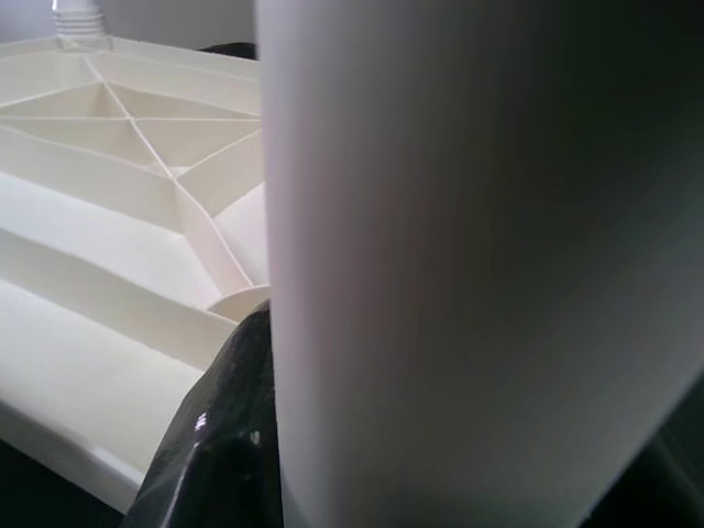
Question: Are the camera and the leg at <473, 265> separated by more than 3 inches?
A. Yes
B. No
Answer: B. No

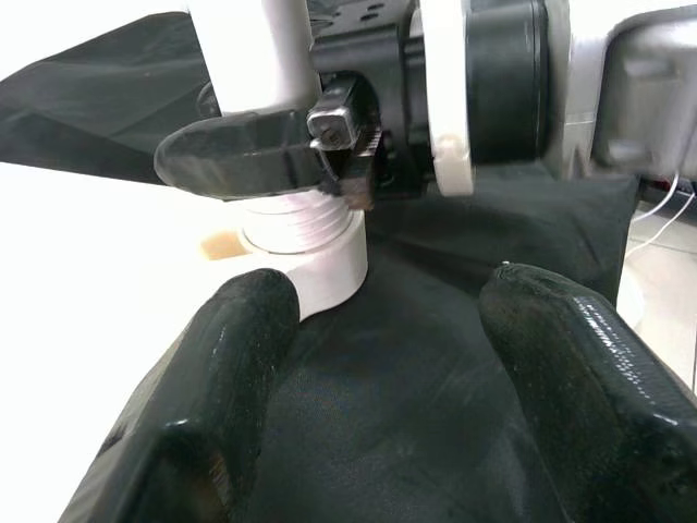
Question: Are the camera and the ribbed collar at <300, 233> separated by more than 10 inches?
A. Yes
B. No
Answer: B. No

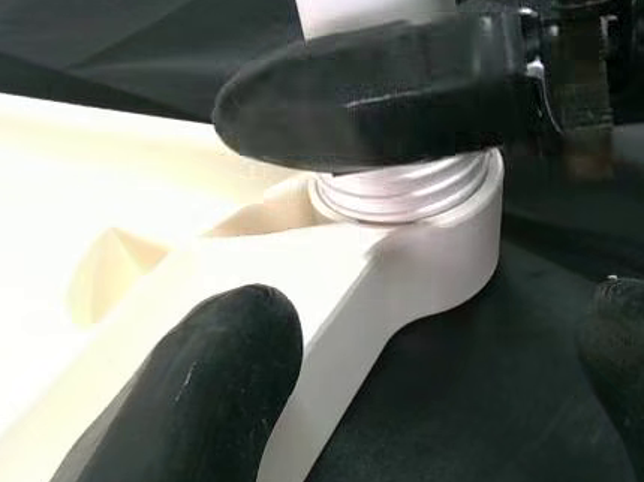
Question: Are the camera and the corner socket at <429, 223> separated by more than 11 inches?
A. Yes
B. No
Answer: B. No

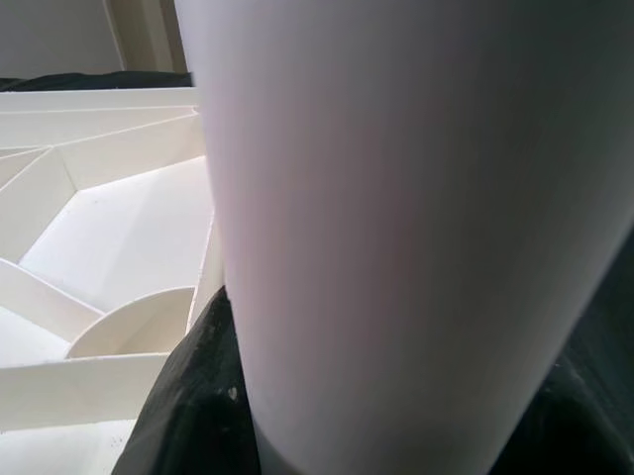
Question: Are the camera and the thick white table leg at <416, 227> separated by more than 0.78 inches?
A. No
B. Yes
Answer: B. Yes

